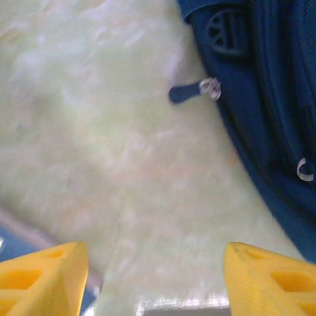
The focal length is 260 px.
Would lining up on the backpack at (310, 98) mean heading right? Yes.
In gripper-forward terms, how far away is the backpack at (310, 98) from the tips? 3.3 in from the fingertips.
